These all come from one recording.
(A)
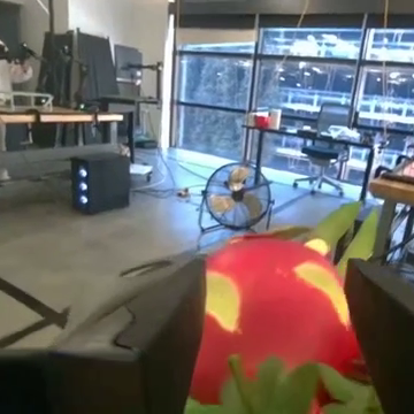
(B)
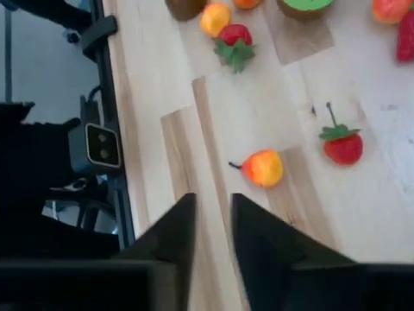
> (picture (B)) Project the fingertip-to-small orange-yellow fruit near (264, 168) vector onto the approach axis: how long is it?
4.2 inches ahead.
